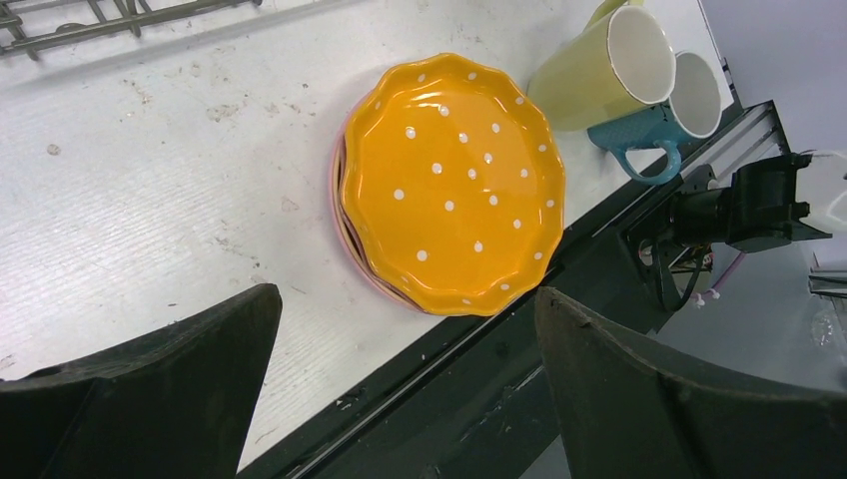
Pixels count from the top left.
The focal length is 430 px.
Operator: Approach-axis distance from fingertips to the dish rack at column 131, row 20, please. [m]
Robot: Roughly 0.208 metres
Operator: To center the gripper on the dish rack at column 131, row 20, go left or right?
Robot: Left
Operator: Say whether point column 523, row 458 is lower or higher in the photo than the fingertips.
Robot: Lower
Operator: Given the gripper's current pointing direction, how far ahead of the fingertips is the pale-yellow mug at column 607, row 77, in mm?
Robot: Roughly 235 millimetres
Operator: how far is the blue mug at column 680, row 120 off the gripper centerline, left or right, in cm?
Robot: 24.8 centimetres right
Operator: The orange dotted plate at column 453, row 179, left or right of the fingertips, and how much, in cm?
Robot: 2.8 centimetres right
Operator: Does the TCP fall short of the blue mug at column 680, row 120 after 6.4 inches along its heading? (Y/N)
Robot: Y
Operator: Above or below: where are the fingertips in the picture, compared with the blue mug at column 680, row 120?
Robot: Below
